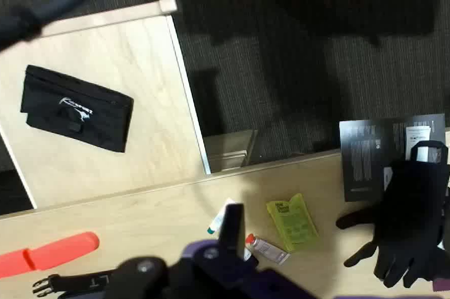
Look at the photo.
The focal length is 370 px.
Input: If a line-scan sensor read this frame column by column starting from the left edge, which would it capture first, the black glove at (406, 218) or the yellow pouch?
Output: the yellow pouch
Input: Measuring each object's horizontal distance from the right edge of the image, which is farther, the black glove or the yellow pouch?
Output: the yellow pouch
